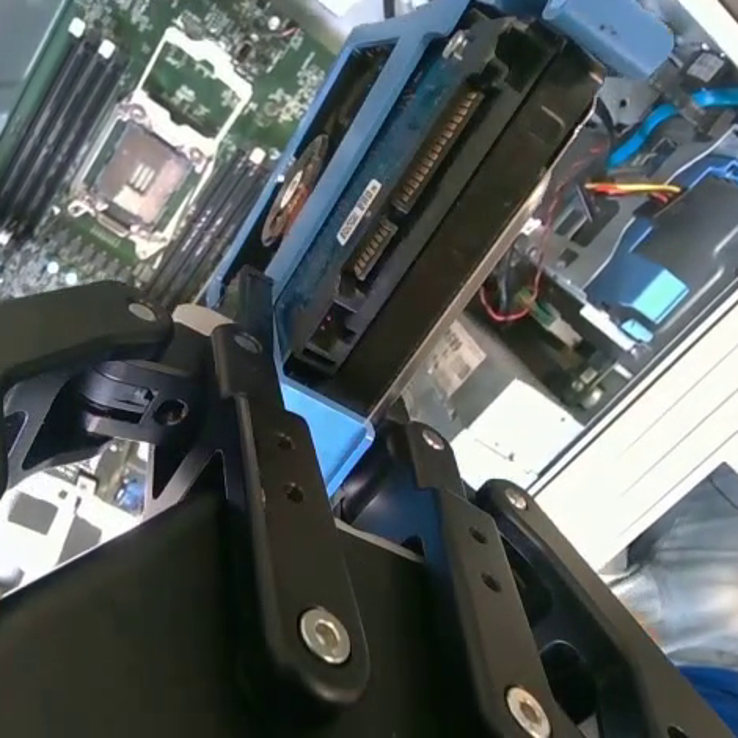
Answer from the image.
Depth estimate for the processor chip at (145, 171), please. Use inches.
17.6 in
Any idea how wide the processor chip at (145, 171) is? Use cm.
4.9 cm
